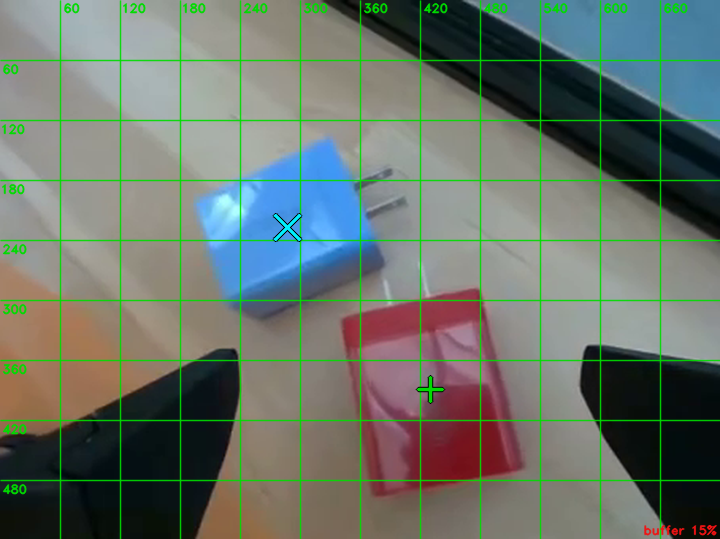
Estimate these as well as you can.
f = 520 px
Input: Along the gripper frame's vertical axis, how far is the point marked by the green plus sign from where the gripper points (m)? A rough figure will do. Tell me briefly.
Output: It's 0.03 meters down.
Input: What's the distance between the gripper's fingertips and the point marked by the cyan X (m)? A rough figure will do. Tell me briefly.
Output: It measures 0.09 meters.
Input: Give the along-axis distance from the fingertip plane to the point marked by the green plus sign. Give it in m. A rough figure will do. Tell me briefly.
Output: The point marked by the green plus sign is 0.04 meters ahead.
